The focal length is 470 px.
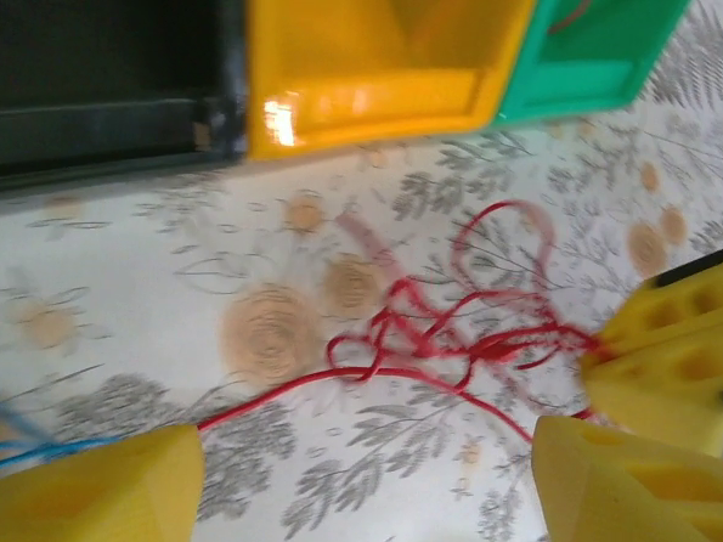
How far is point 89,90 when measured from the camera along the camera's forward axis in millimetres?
171

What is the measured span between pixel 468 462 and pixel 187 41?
0.21 metres

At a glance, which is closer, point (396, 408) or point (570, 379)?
point (396, 408)

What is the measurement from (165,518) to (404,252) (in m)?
0.17

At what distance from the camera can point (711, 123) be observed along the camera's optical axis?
1.259 feet

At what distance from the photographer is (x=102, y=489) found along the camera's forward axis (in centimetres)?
6.8

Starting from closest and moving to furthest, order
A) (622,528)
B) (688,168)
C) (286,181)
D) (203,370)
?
(622,528) → (203,370) → (286,181) → (688,168)

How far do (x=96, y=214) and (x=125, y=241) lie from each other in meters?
0.01

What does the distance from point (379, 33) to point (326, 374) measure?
170 mm

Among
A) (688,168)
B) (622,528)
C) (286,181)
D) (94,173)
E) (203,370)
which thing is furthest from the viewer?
(688,168)

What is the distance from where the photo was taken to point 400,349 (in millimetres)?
216

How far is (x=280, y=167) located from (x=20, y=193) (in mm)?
97

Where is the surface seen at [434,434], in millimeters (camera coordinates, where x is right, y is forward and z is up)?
(33, 217, -75)

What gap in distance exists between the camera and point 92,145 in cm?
13.8

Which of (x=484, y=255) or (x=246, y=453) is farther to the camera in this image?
(x=484, y=255)

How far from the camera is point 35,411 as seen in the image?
5.94 inches

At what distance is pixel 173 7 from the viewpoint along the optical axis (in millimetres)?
164

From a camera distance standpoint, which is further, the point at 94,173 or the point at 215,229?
the point at 215,229

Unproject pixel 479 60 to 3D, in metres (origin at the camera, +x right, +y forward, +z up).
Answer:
(0.052, 0.209, 0.093)

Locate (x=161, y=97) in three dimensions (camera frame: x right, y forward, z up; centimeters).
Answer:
(-6.0, 14.1, 5.2)

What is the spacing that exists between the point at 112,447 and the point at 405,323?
154 mm

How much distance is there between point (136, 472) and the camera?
7.1 cm

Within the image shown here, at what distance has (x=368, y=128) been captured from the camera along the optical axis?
0.617 feet
